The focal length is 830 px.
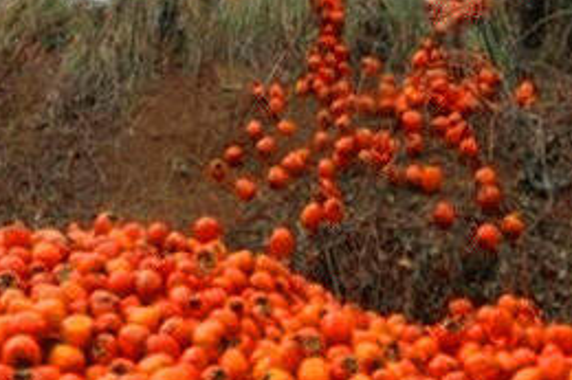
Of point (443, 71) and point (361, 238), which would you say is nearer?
point (361, 238)

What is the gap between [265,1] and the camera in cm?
636

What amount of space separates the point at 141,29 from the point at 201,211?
1938 mm

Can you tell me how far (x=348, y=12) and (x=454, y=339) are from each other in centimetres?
349

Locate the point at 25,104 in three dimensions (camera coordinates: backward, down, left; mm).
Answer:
(-5938, -586, 1799)

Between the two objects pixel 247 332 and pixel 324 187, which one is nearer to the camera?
pixel 247 332

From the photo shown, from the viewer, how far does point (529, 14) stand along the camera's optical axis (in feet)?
20.1

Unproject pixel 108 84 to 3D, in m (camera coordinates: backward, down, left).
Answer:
(-5.84, -0.71, 1.20)

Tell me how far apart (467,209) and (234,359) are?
2.20 m

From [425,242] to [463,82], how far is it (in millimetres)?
1504

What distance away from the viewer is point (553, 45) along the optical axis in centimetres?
593

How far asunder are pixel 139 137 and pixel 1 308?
2687mm

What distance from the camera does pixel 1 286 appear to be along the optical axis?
3112 mm

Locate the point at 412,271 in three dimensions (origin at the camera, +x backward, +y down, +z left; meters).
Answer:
(-4.15, 0.41, -0.64)

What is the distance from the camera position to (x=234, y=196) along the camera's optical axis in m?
4.91

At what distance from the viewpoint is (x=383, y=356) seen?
2850 millimetres

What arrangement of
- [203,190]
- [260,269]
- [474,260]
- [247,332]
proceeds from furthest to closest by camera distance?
[203,190] → [474,260] → [260,269] → [247,332]

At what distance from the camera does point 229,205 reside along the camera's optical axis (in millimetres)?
4849

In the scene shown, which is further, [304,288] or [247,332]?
[304,288]

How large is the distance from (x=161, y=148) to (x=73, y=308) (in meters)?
2.55

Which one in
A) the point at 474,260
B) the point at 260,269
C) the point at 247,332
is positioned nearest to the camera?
the point at 247,332

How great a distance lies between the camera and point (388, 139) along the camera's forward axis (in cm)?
483

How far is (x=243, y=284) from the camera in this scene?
11.0ft
